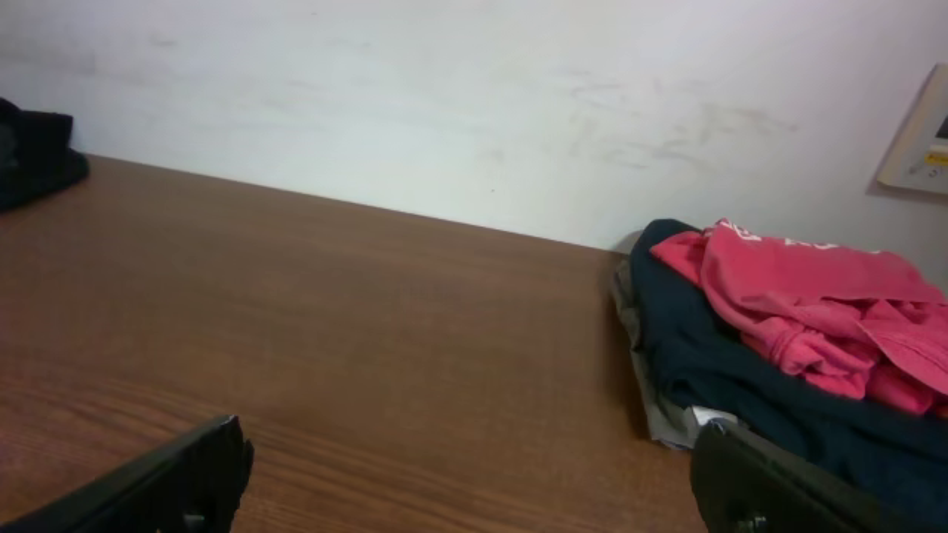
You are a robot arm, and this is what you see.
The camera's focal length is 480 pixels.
Where is the fabric seen at (880, 446) left-right relative to the gripper fingers, and how far, in inches?
Answer: right by 9.8
Based on the hand-eye camera, up or down to aim at the fabric seen at (880, 446)?
Answer: down
